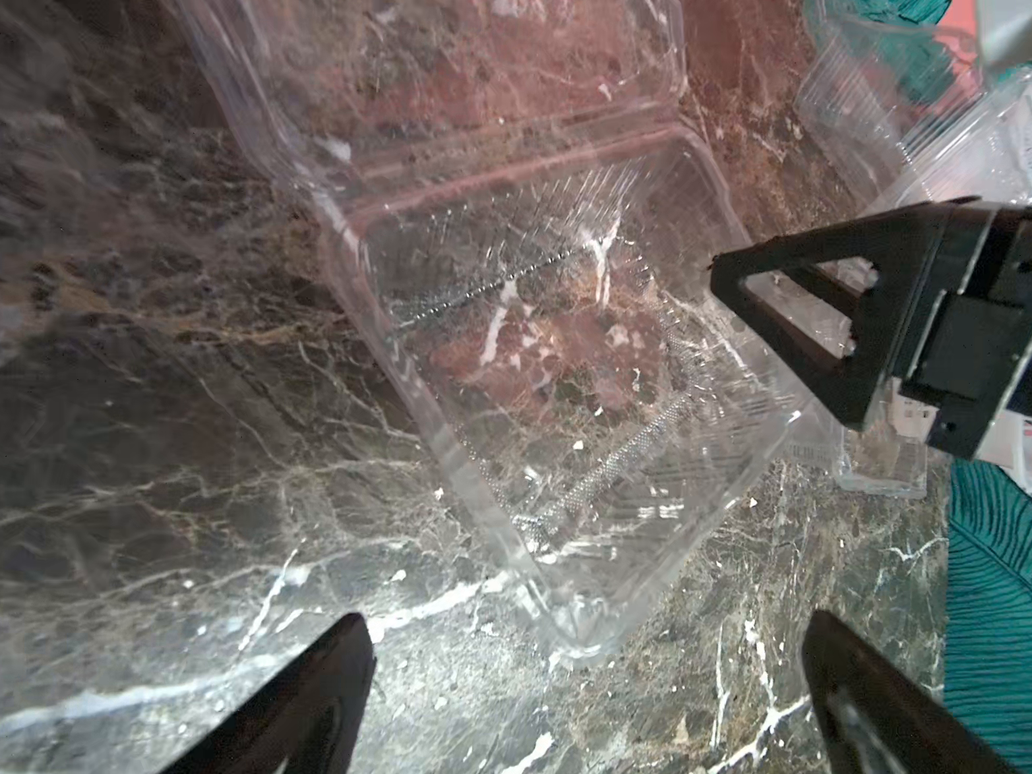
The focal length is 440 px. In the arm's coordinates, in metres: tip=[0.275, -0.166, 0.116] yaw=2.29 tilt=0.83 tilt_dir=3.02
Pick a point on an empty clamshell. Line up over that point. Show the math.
Empty clamshell: pixel (543, 377)
Where the gripper would land: (420, 533)
Error right in the image ~ 0.055 m
Error up in the image ~ 0.058 m
Image right, in the arm's axes = (cos(yaw), sin(yaw)) = (cos(2.29), sin(2.29)) = (-0.659, 0.752)
Image up, in the arm's axes = (-sin(yaw), cos(yaw)) = (-0.752, -0.659)
Move = error right * image right + error up * image up = 0.055 * (-0.659, 0.752) + 0.058 * (-0.752, -0.659) = (-0.080, 0.003) m
New position = tip + move = (0.275, -0.166) + (-0.080, 0.003) = (0.195, -0.163) m
Distance to move = sqrt((-0.080)**2 + 0.003**2) = 0.080 m
Lined up already (within 0.02 m)? 0.080 >= 0.02, so no
